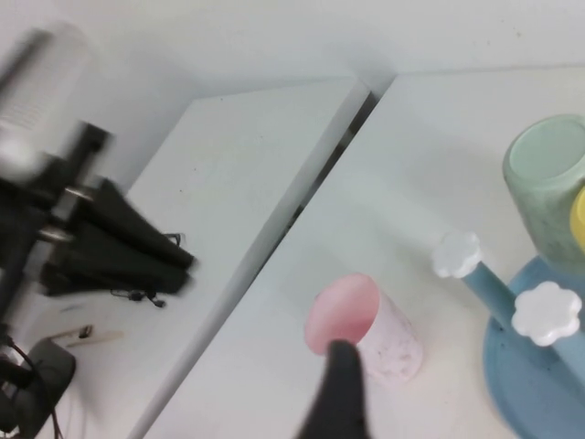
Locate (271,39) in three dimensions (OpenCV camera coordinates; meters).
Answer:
(-0.027, -0.319, 0.904)

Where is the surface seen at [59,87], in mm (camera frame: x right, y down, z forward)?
(-94, -61, 229)

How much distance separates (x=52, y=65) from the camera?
0.229 m

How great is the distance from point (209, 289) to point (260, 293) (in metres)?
0.113

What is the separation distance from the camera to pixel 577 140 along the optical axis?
32.0cm

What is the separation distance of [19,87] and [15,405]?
86.8 centimetres

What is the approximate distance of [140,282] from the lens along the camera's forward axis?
0.964 ft

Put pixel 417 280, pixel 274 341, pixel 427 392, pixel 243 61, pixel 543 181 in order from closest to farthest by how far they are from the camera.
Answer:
pixel 543 181, pixel 427 392, pixel 417 280, pixel 274 341, pixel 243 61

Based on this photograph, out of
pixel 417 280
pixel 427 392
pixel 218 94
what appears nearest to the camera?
pixel 427 392

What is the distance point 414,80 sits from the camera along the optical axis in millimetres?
749

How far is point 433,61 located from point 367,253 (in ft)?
0.927

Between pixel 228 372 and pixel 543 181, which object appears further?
pixel 228 372

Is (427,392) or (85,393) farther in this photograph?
(85,393)

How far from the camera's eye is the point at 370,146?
728 mm

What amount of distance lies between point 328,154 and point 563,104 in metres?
0.352

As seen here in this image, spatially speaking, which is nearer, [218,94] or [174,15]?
[174,15]

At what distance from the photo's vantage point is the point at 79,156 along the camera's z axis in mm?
288

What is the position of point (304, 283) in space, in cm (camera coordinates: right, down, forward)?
(2.1, 5.9, 65.2)

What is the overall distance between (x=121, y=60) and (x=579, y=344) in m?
1.297

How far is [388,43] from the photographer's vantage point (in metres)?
0.736

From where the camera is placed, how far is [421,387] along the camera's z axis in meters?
0.462

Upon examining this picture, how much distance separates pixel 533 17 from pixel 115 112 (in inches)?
37.67

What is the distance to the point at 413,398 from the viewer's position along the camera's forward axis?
462 mm
